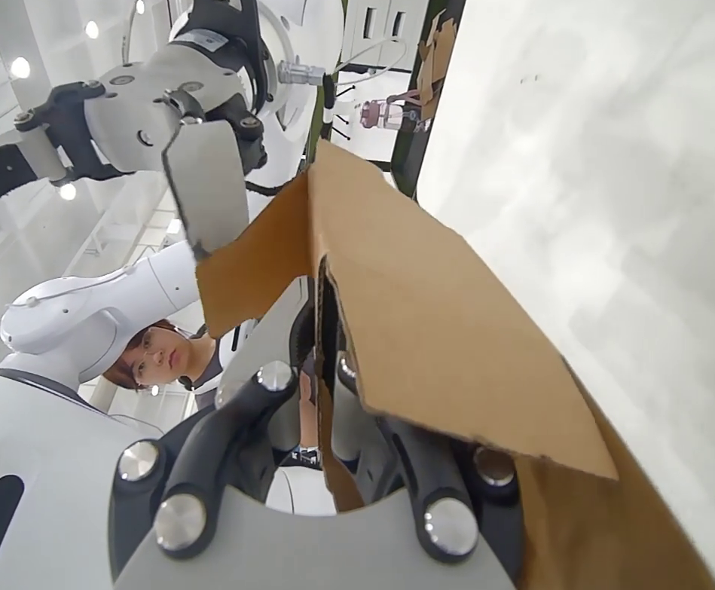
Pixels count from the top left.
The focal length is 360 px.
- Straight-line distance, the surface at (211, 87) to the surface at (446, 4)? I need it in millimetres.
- The distance is about 965 millimetres.
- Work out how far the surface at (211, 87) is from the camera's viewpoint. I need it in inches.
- Around 6.2 inches.
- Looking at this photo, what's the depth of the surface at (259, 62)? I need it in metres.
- Its depth is about 0.195 metres.
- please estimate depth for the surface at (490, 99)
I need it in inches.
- Somewhere near 15.1 inches.
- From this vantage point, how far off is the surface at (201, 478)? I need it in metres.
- 0.063 metres.
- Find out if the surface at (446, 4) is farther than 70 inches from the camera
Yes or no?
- no
